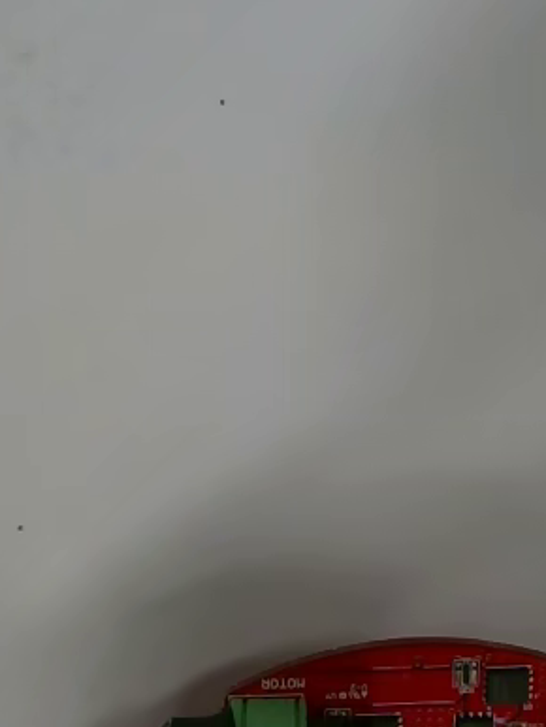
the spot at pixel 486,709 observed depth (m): 0.110
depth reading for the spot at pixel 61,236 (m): 0.098
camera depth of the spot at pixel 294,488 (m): 0.110
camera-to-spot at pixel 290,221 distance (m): 0.101
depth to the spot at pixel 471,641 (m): 0.111
